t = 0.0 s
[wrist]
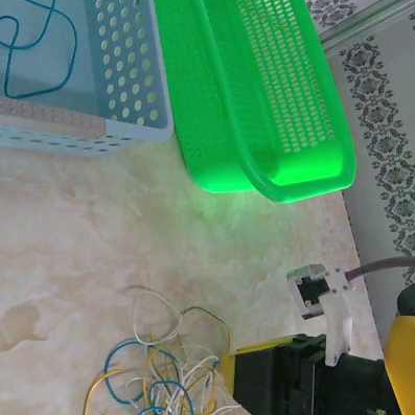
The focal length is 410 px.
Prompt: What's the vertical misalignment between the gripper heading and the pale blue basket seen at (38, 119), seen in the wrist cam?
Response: Up 4 mm

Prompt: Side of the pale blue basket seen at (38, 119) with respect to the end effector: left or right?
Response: Left

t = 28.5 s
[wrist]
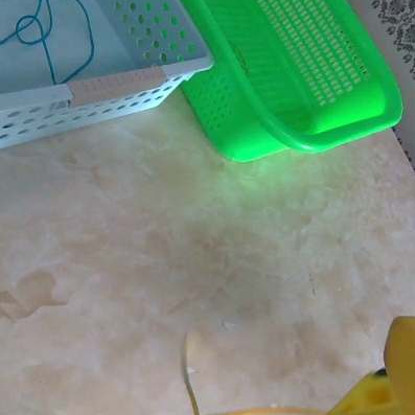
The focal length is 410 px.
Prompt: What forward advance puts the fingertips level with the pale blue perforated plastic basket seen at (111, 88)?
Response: 200 mm

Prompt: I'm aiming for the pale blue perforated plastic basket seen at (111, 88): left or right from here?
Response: Left

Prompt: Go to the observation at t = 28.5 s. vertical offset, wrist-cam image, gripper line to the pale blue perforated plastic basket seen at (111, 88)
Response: Up 11 mm

